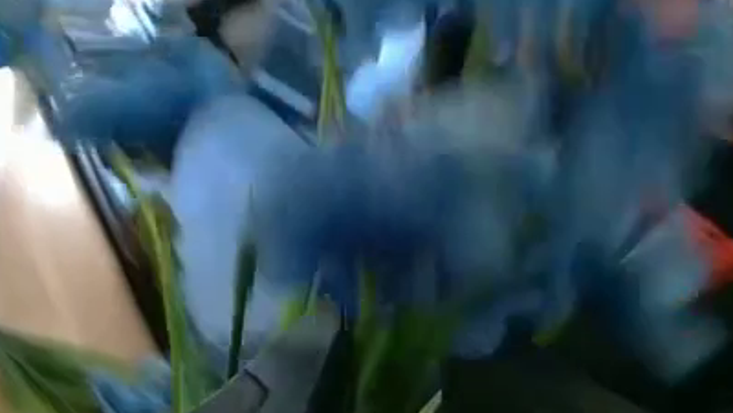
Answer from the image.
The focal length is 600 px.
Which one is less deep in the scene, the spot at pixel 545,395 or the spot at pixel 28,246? The spot at pixel 545,395.
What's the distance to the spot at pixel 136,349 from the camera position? 41.7 cm.
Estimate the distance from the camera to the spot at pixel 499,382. 7.3 cm.
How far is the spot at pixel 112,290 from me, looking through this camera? 45.6 cm.
